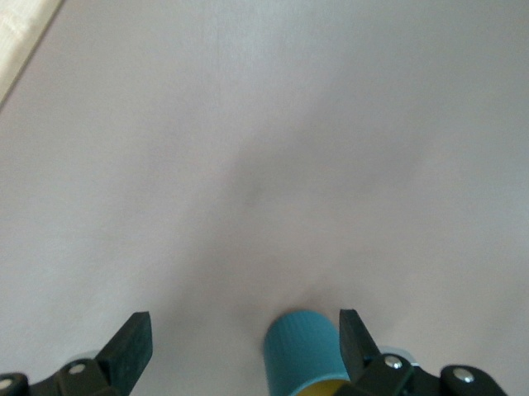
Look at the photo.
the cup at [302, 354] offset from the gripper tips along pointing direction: 6.5 cm.
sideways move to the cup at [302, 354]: Right 3.8 cm.
